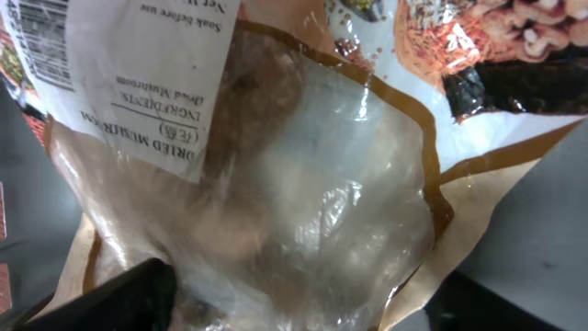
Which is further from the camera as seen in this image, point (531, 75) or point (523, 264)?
point (523, 264)

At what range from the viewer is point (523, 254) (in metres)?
0.086

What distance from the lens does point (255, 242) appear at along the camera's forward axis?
0.274 ft

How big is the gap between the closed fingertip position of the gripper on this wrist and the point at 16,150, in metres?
0.100

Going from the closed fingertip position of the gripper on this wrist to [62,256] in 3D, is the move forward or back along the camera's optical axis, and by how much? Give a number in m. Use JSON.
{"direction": "forward", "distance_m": 0.025}

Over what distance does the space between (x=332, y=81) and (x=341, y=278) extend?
0.055 m

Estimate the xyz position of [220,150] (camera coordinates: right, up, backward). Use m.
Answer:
(-0.020, 0.004, -0.081)

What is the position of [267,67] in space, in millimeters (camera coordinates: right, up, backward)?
(-7, 25, -75)

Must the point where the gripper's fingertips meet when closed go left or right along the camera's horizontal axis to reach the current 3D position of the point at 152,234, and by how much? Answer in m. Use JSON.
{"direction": "left", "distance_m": 0.042}

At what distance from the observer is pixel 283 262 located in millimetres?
84

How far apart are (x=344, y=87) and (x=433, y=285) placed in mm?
60

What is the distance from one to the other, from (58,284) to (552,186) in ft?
0.557

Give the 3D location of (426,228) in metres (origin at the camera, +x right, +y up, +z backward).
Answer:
(0.036, -0.017, -0.081)

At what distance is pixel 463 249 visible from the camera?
0.081 metres

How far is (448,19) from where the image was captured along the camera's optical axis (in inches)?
2.52

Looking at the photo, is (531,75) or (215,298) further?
(215,298)

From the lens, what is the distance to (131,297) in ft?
0.252

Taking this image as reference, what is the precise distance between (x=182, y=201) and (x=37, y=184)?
64mm

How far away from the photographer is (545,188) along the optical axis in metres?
0.079

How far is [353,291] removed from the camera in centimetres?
8.7

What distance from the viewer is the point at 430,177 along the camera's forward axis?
0.077 m

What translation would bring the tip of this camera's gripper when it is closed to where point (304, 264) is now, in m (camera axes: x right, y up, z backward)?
(0.004, 0.006, 0.011)

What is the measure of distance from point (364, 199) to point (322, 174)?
13mm

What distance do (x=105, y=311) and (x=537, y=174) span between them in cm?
11.2
